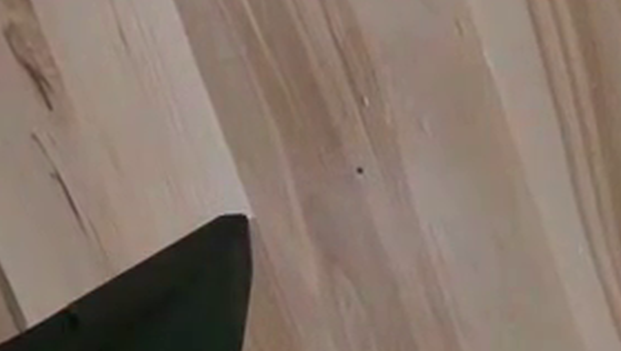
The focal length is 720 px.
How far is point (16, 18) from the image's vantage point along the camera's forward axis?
9.49 inches

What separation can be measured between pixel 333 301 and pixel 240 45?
0.09 meters

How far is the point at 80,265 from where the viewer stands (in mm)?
253

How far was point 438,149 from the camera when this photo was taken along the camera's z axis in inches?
8.93

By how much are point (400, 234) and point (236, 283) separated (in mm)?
140

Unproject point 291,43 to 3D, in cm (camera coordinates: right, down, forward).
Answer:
(-0.5, -4.2, 22.8)

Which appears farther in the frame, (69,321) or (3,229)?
(3,229)

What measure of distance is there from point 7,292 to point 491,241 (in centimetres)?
16.4

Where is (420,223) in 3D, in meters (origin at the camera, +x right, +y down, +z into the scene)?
(0.036, 0.015, 0.232)

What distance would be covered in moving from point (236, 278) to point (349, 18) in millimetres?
141

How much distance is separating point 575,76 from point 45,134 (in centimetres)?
17.3

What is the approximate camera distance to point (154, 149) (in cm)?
24.2

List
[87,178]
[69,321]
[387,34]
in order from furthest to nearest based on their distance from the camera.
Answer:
[87,178]
[387,34]
[69,321]

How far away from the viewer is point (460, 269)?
0.764 feet

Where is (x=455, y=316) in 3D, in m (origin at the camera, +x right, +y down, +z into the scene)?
(0.048, 0.046, 0.236)

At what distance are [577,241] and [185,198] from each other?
128mm

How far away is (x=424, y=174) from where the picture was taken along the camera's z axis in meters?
0.23

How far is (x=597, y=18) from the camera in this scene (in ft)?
0.69

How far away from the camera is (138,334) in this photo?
73mm

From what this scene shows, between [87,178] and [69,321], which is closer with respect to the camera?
[69,321]

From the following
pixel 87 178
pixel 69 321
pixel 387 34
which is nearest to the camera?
pixel 69 321

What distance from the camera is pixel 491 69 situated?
22.0cm

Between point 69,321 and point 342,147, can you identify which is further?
point 342,147
